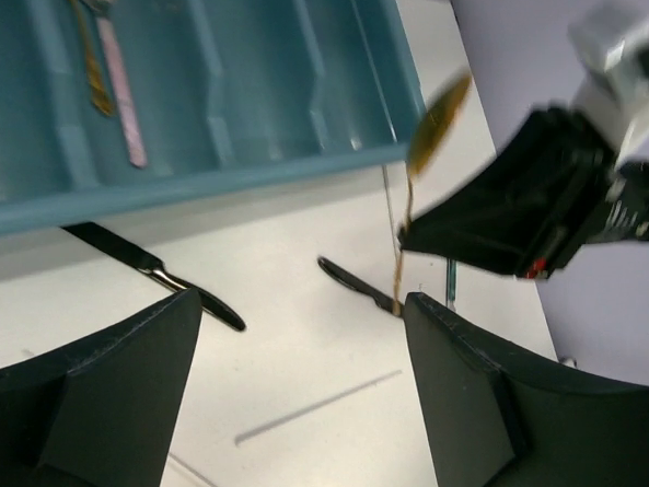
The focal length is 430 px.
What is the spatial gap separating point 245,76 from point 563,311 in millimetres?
707

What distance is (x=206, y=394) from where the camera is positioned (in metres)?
0.390

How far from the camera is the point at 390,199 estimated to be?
23.09 inches

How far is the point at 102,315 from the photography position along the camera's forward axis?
0.350 m

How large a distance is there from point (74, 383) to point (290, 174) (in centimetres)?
31.9

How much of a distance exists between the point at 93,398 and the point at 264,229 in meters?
0.384

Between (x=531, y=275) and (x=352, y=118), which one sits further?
(x=352, y=118)

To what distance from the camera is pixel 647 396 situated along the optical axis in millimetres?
42

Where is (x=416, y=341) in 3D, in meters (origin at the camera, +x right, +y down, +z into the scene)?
(0.029, 0.031, 0.136)

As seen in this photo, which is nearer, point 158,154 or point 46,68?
point 46,68

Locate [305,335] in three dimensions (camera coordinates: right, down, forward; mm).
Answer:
(-20, 101, 467)

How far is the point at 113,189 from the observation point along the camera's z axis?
0.939 ft

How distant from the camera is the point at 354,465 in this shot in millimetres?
473

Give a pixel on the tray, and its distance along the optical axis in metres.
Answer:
[215, 173], 0.335 metres

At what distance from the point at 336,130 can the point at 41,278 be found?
13.91 inches

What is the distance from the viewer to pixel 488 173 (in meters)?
0.277

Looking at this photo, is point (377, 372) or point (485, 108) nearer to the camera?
point (377, 372)

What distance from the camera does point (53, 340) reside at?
0.326 m
